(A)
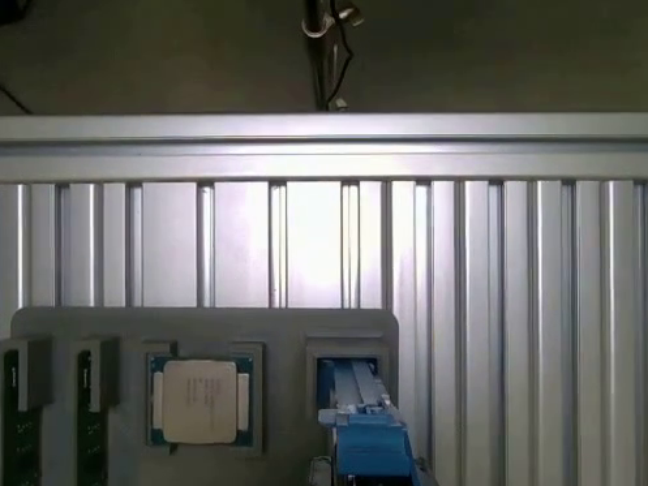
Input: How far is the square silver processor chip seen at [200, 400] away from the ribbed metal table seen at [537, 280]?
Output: 18.9 cm
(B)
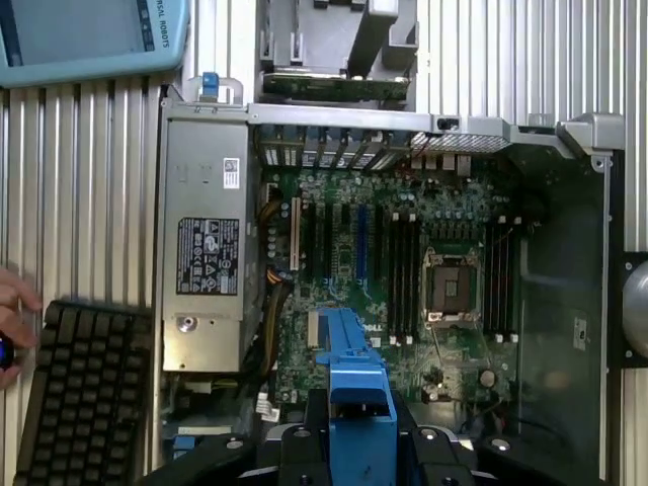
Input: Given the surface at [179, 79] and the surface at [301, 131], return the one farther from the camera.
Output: the surface at [179, 79]
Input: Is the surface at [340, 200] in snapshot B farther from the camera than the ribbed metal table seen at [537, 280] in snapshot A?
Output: yes
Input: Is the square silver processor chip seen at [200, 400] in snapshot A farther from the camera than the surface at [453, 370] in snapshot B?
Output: no
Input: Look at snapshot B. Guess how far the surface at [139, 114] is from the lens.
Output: 48.8 cm
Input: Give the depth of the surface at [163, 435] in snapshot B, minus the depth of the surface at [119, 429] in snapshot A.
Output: 7.4 cm
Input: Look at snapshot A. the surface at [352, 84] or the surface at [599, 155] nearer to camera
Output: the surface at [599, 155]
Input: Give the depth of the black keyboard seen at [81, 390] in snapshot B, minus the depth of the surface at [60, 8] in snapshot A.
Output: -71.1 cm
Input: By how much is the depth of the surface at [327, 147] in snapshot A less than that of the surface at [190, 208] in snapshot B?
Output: 4.6 cm
